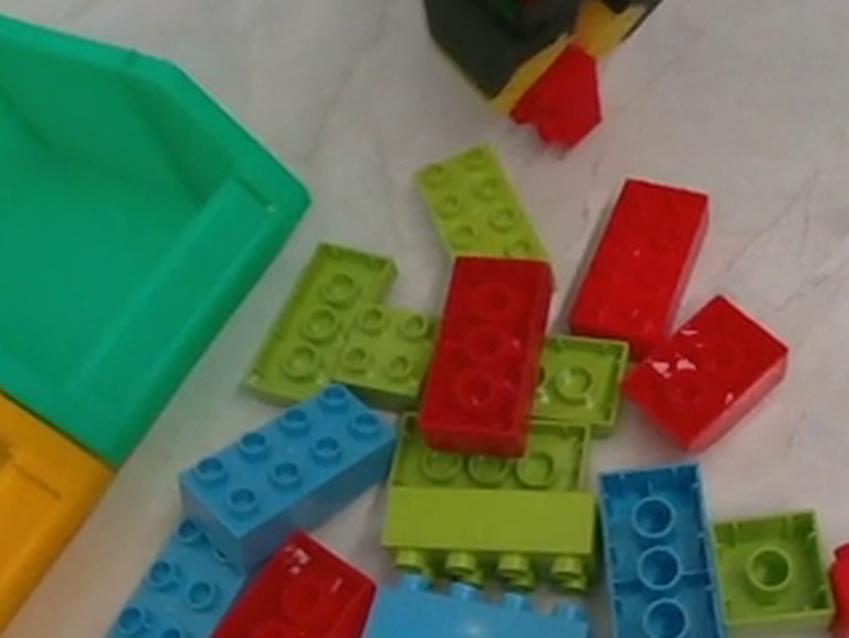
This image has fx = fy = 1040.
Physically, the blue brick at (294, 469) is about 2.5 in in length.
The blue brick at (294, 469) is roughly 1.4 in across.
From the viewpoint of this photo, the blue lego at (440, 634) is 11.6 in away.
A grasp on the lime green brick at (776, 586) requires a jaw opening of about 1.3 in.
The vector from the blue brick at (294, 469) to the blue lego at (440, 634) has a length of 2.8 in.
